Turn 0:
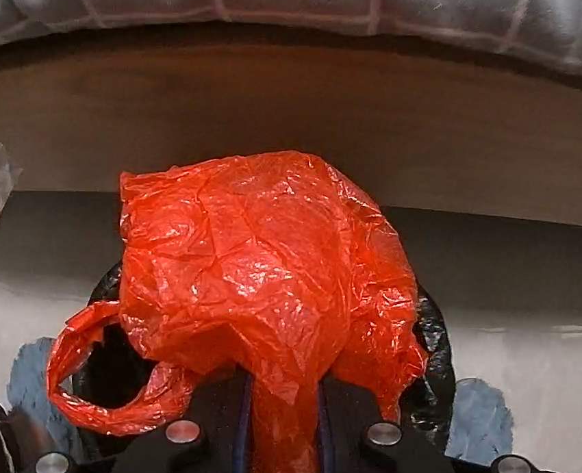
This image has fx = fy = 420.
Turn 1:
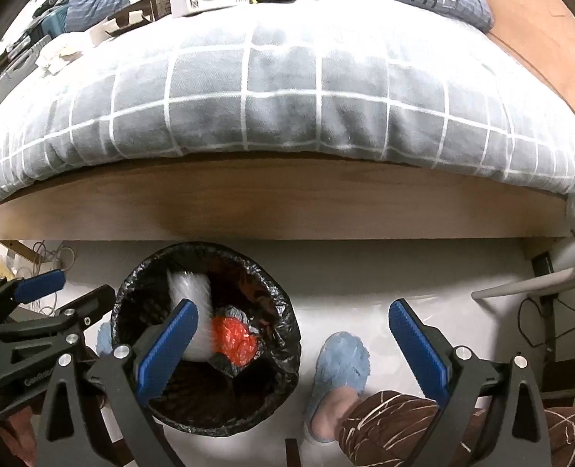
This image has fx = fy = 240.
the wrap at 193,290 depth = 36.9 cm.
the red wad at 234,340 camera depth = 44.3 cm.
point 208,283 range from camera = 39.8 cm.
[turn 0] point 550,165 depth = 22.8 cm.
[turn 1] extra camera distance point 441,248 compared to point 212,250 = 28.6 cm.
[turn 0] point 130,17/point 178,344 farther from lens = Point 130,17.
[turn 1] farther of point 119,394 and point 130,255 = Point 130,255.
